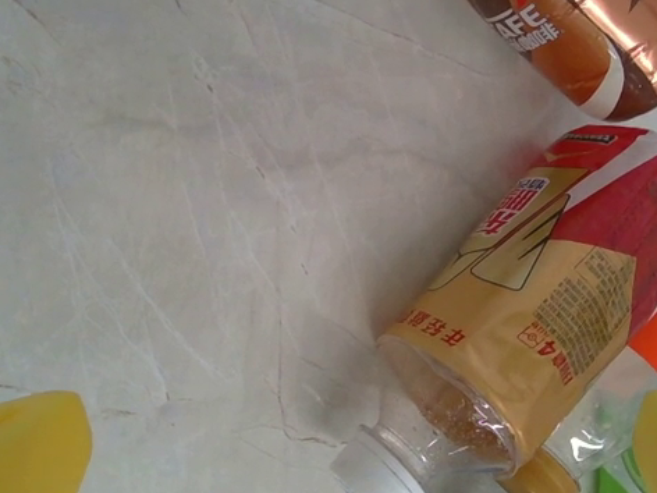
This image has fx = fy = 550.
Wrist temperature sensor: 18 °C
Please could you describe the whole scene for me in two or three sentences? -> A pale, marble-patterned surface with thin veins fills most of the view. On the right lies a bottle with a tan and red label and a white cap, with part of a brown-labelled bottle above it and some orange, green and clear items at the edge. Yellow gripper fingers show at the lower left and lower right.
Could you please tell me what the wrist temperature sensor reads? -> The wrist temperature sensor reads 18 °C.
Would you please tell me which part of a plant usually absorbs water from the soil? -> The roots usually absorb water from the soil.
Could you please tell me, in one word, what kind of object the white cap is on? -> Bottle
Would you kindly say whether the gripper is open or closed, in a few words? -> It is open.
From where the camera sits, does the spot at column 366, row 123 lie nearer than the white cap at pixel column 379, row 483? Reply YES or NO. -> NO.
